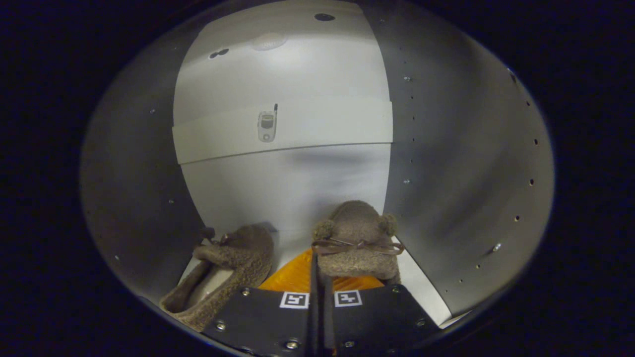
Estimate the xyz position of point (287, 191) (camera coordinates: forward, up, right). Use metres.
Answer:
(0.237, -0.010, -0.051)

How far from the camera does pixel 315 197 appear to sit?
0.246 metres

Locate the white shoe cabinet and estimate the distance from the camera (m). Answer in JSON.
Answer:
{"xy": [287, 188], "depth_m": 0.235}

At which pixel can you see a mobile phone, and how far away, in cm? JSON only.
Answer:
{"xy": [267, 126], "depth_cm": 19.5}

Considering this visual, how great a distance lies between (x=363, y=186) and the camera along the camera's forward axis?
0.248 m

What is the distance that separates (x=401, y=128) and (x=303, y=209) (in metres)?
0.202

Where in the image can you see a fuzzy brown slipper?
(357,238)

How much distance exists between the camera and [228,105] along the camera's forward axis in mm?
173

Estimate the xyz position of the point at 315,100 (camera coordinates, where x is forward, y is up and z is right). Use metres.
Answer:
(0.188, 0.128, -0.009)

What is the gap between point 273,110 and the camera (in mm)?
187

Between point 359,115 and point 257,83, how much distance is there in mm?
153

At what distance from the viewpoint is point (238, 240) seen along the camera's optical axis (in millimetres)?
158

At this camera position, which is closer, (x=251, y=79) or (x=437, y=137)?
(x=437, y=137)

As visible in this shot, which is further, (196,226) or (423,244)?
(196,226)

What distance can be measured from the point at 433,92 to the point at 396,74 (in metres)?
0.083

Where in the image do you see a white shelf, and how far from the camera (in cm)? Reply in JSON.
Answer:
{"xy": [322, 129], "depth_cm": 20.6}

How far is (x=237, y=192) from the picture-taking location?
227 millimetres

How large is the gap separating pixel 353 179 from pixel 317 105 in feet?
0.432

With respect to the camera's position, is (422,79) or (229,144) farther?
(229,144)

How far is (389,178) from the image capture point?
0.807ft

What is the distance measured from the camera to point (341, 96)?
0.621ft
